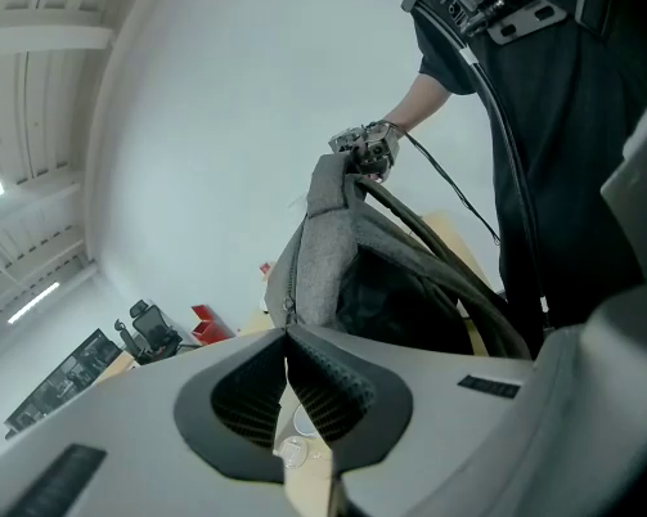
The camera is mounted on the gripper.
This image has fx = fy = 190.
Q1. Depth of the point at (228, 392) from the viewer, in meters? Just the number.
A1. 0.063

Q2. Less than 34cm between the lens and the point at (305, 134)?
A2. no

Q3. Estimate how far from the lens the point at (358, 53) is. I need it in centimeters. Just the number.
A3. 52.9

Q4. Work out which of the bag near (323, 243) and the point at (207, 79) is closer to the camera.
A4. bag near (323, 243)

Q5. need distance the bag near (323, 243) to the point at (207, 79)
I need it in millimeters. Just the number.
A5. 1153

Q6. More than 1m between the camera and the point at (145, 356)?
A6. yes

